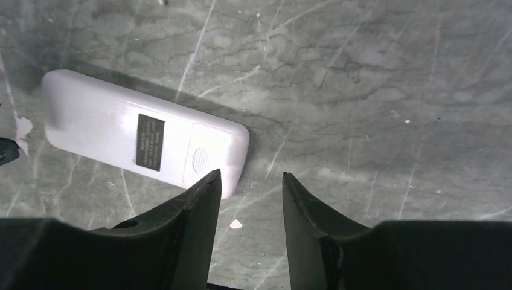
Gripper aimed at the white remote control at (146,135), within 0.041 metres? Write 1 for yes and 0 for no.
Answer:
0
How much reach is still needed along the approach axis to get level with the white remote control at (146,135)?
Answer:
approx. 0.027 metres
